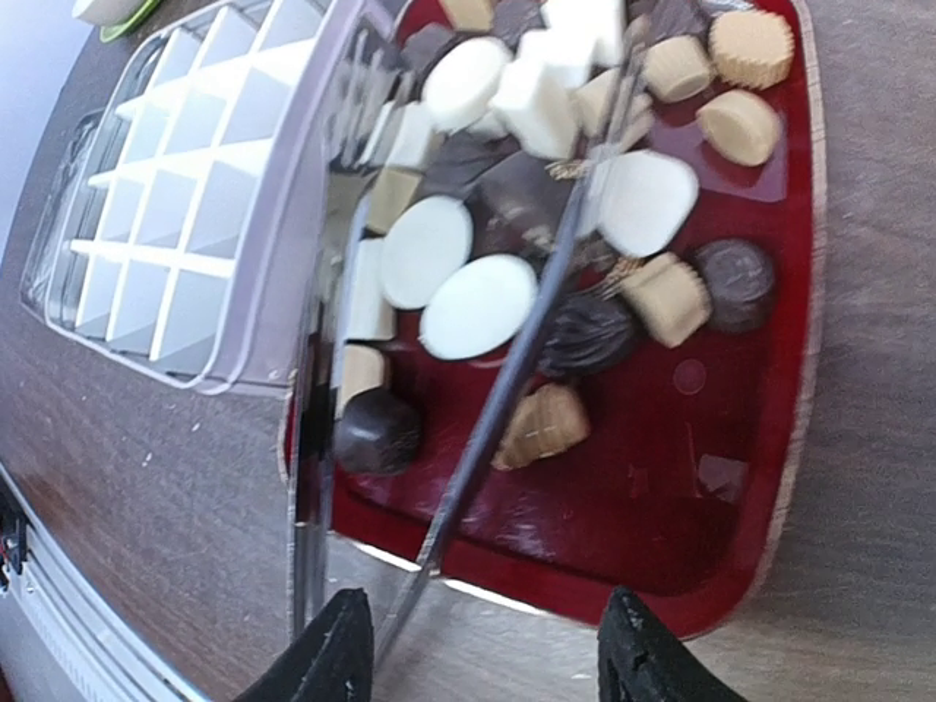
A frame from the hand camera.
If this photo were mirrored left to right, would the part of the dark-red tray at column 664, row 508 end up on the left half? yes
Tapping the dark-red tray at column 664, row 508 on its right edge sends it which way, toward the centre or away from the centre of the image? toward the centre
